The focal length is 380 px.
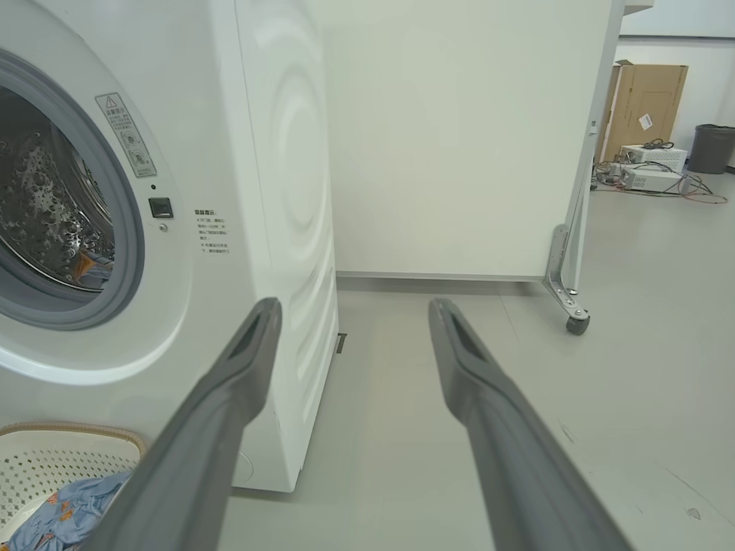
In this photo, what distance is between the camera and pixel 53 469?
0.528m

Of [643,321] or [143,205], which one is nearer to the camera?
[143,205]

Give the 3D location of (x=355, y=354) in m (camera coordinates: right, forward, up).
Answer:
(-0.030, 0.881, -0.184)

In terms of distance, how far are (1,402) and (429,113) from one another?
3.193 feet

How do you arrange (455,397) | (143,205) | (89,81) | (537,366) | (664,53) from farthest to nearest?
1. (664,53)
2. (537,366)
3. (143,205)
4. (89,81)
5. (455,397)

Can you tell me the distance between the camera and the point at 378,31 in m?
0.802

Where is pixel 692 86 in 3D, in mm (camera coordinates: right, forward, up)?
(2079, 2438, 1213)

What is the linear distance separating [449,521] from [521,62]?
0.897 meters

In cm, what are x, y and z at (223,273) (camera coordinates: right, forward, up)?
(-15.0, 38.0, 0.3)

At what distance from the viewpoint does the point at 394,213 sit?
3.287 ft

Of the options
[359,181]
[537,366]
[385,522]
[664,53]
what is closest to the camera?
[385,522]

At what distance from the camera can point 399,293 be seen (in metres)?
1.133

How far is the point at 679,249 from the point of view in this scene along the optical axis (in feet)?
4.688

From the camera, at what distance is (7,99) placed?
43.3 cm

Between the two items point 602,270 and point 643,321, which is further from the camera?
point 602,270

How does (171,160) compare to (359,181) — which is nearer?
(171,160)

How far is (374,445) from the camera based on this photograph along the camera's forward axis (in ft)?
2.184

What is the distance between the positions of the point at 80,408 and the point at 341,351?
0.525 meters

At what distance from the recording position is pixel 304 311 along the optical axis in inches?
23.09

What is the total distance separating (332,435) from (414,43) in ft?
2.706

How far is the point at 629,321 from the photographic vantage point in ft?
3.353

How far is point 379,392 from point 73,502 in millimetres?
538

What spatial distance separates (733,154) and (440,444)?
2.975 m
